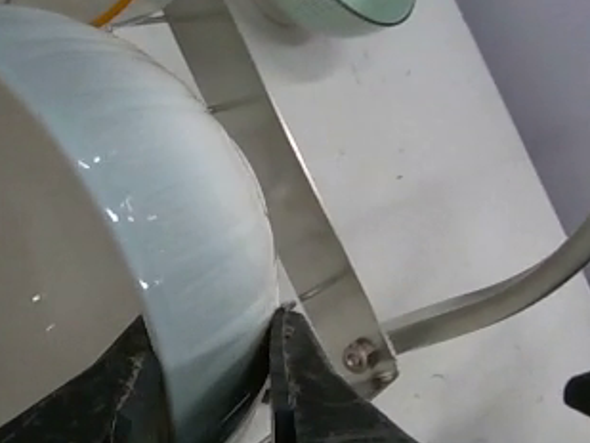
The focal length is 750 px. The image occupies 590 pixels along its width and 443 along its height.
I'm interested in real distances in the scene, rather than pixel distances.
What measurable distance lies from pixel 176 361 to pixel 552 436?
43.9 cm

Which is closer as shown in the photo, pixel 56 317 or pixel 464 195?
pixel 56 317

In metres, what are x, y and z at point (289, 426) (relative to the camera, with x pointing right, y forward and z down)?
(-0.001, 0.087, 0.024)

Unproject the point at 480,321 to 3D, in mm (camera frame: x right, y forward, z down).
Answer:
(62, 254, 34)

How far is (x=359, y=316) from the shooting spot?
0.906 ft

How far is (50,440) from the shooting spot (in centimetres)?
8.0

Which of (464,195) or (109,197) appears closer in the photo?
(109,197)

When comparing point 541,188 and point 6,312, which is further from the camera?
point 541,188

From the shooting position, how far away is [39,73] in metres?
0.12

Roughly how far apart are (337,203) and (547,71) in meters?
0.31

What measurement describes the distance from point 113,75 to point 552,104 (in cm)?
56.6

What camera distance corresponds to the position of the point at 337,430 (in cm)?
8.6

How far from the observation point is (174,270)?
11.8 centimetres

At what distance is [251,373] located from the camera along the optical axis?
0.438 feet

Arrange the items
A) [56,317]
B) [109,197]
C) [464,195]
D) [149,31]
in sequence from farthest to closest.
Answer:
[464,195] > [149,31] > [56,317] > [109,197]

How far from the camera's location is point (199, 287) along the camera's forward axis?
121mm

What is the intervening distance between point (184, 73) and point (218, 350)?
0.836 ft

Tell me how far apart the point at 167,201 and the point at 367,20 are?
289 mm

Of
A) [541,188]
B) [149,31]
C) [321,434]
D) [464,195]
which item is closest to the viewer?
[321,434]

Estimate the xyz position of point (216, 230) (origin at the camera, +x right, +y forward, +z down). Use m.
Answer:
(-0.013, 0.126, 0.001)

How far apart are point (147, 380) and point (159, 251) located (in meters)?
0.02

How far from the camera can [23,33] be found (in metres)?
0.13

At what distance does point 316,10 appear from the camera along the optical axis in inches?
15.10
